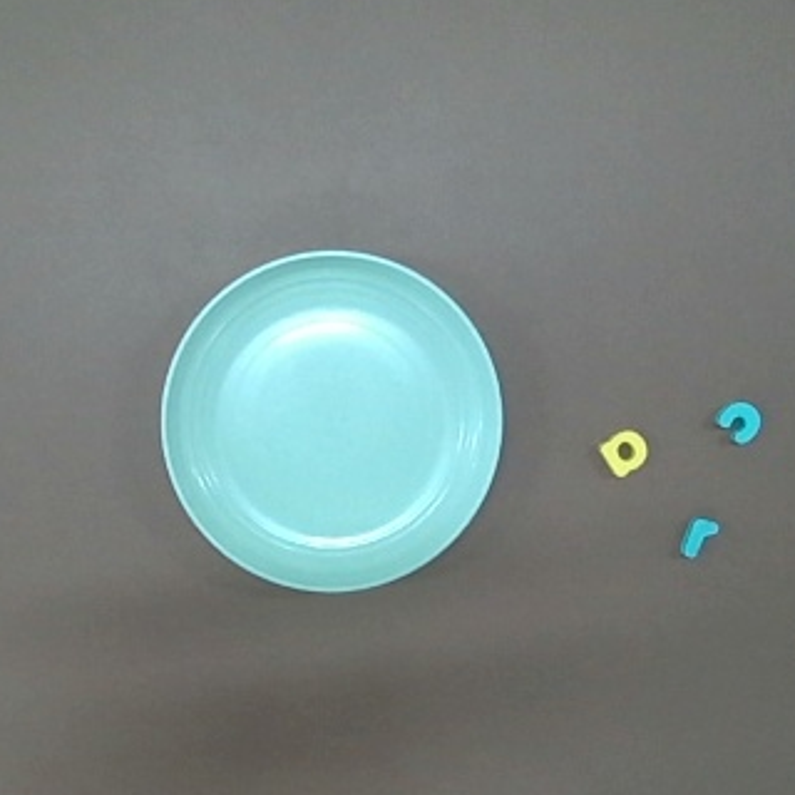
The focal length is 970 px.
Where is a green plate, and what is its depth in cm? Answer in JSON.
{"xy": [334, 421], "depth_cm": 57.6}
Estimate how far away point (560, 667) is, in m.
0.611
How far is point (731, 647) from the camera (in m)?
0.610
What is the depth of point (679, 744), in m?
0.621
